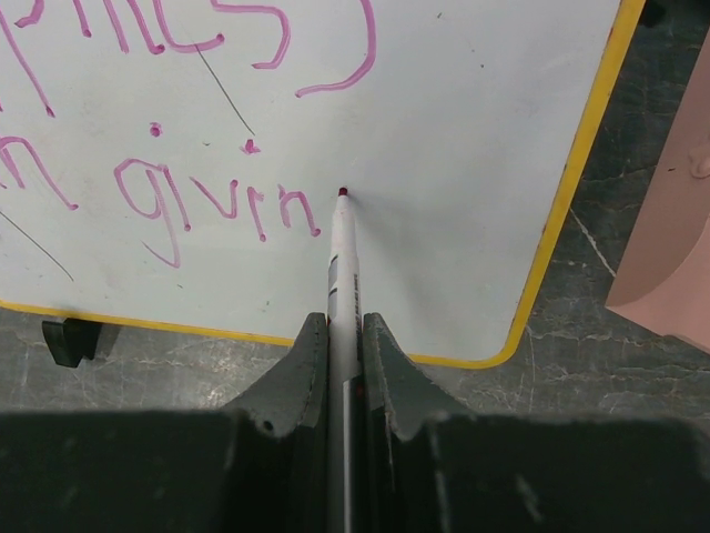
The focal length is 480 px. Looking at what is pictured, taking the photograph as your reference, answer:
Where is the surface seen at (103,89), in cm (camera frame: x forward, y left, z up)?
(16.8, 8.9, 6.2)

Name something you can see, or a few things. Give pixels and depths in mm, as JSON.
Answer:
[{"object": "marker", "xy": [343, 250], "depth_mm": 155}]

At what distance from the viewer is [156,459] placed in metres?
0.032

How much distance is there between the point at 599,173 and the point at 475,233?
0.134m

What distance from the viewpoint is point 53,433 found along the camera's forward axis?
33 millimetres

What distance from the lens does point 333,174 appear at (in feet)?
0.598

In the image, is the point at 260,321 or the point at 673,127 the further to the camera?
the point at 260,321

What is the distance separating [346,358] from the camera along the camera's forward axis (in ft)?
0.378

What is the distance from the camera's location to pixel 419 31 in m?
0.147

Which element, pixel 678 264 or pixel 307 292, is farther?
pixel 307 292

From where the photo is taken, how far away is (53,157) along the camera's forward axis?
19.6 centimetres

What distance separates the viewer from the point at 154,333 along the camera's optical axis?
0.286 m

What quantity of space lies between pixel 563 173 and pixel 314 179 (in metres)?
0.090

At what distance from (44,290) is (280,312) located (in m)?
0.133

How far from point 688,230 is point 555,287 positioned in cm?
11.0

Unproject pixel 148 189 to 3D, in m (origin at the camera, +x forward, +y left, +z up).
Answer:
(0.201, 0.087, 0.033)

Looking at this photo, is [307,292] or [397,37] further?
[307,292]

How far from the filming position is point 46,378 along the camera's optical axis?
0.288 meters
